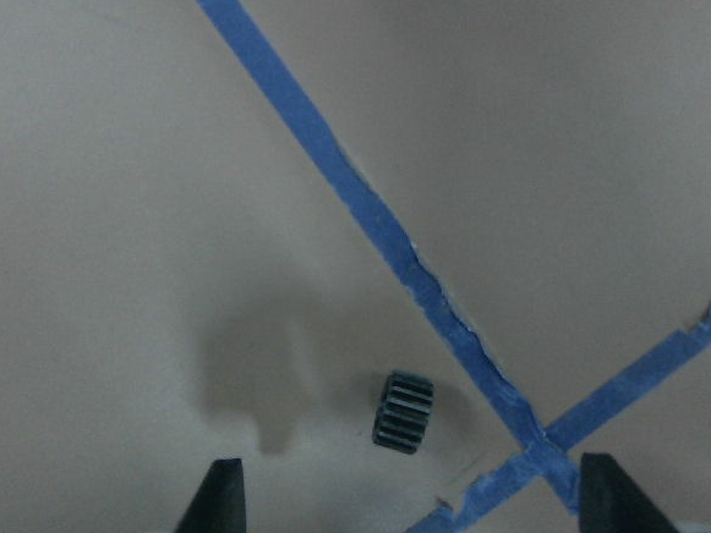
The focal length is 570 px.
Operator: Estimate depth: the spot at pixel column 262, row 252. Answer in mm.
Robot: Estimated at 167 millimetres.
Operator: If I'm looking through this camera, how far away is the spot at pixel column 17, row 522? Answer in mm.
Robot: That's 172 millimetres.
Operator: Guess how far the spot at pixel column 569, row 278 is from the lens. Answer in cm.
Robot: About 16.7 centimetres from the camera.
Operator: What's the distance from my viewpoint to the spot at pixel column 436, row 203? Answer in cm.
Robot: The camera is 16.6 centimetres from the spot at pixel column 436, row 203.
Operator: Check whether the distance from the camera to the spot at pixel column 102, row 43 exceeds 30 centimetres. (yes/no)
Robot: No
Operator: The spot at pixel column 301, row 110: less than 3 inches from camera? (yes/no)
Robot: No
